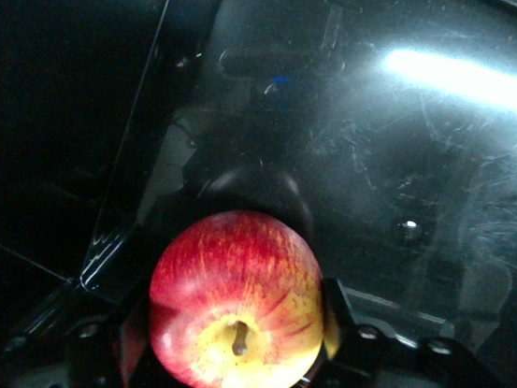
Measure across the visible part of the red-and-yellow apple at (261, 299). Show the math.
Real size ≈ 6.6 cm
Edge pixels: (150, 299), (322, 299)
Size in pixels = 322 - 150 = 172 px
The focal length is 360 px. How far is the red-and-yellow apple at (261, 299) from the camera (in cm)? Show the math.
Distance = focal length * real size / size in pixels = 360 * 6.6 / 172 = 13.8 cm
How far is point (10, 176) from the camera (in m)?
0.127
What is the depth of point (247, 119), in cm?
16.8
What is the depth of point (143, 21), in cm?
15.3
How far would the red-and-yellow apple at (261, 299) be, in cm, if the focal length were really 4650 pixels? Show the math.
Distance = focal length * real size / size in pixels = 4650 * 6.6 / 172 = 178.4 cm
